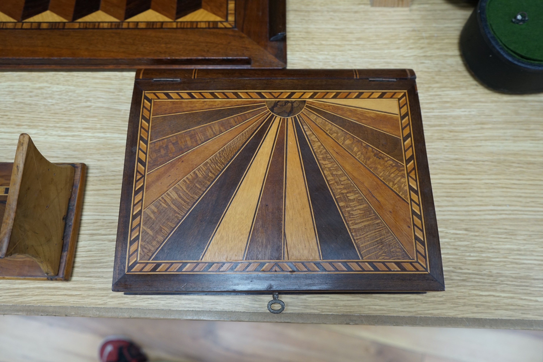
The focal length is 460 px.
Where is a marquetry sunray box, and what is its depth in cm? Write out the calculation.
Location: (275, 185)
Endpoints: (123, 183), (430, 185)
Span in pixels = √((430 − 123)² + (185 − 183)²) = 307 px
Actual span ≈ 34.5 cm
Distance = focal length × actual span / span in pixels = 460 × 34.5 / 307 = 51.7 cm
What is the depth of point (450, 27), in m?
0.664
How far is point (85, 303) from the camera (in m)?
0.545
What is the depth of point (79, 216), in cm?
57.1
